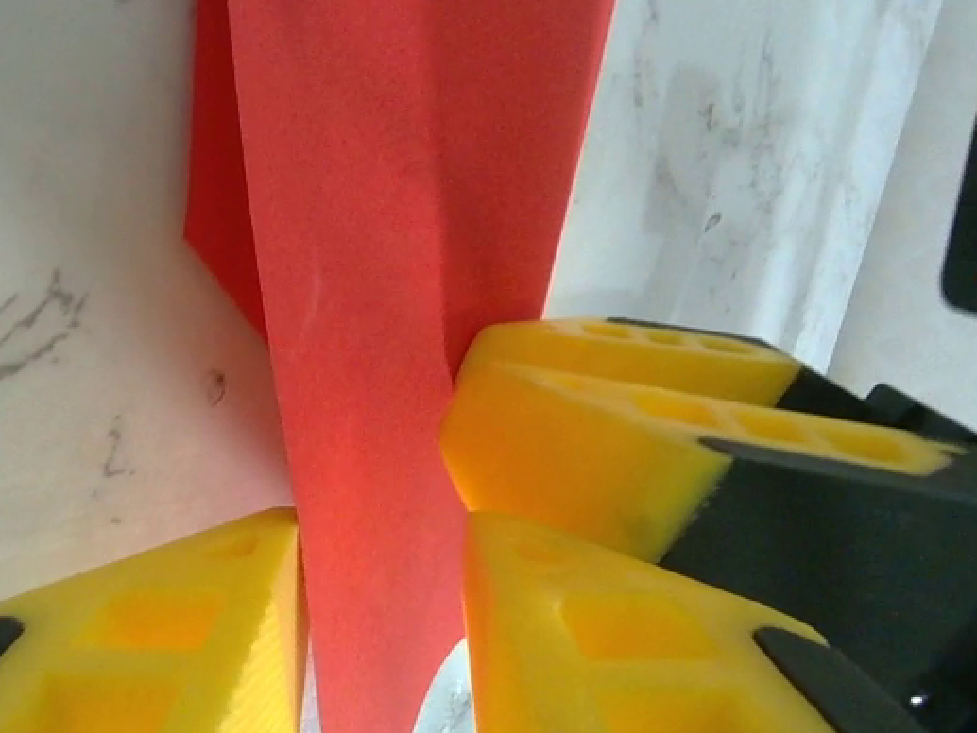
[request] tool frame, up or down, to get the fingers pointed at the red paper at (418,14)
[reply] up
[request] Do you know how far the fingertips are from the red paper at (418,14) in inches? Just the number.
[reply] 3.0
